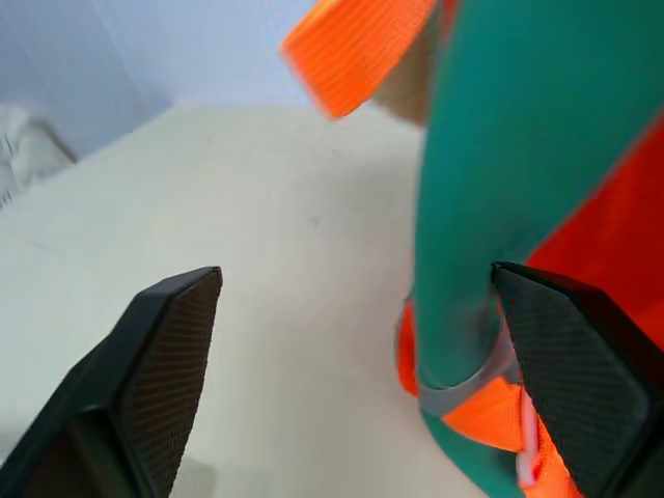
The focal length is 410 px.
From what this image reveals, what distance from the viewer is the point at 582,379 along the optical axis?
2.71 inches

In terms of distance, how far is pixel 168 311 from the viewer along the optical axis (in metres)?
0.07

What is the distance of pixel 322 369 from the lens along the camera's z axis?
0.24m

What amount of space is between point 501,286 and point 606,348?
29mm

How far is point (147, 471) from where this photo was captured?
2.50 inches

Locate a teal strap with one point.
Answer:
(498, 187)

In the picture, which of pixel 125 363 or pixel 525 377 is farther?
pixel 525 377

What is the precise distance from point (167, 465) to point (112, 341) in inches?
0.95

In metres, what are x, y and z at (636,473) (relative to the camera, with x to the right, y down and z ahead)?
(0.046, 0.034, 0.061)

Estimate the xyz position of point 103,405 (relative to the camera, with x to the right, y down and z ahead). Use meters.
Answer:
(-0.031, 0.021, 0.056)

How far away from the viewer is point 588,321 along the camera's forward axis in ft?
0.22

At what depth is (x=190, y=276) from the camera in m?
0.09

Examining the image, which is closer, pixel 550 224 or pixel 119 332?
pixel 119 332

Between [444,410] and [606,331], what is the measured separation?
68mm

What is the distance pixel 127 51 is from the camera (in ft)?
2.55

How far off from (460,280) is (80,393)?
0.08 m

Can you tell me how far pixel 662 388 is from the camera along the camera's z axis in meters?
0.06

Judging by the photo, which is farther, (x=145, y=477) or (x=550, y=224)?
(x=550, y=224)
